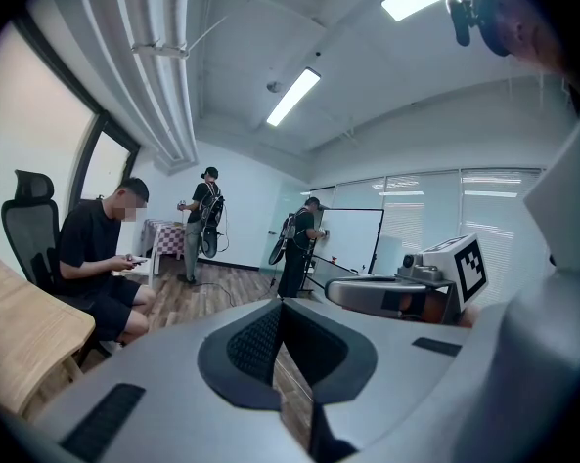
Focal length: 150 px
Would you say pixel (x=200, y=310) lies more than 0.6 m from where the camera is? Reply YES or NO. YES
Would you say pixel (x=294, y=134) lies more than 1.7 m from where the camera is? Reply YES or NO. YES
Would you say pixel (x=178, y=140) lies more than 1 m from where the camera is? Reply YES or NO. YES
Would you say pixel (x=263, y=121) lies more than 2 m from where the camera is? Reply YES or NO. YES
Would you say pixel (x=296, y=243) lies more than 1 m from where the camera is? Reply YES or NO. YES
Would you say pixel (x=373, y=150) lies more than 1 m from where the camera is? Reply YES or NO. YES
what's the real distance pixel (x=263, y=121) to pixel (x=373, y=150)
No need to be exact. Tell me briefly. Taking depth into account, pixel (x=263, y=121) and pixel (x=373, y=150) are 2.4 m apart.
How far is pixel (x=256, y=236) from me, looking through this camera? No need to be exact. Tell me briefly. The camera sees pixel (x=256, y=236) at a depth of 3.3 m.
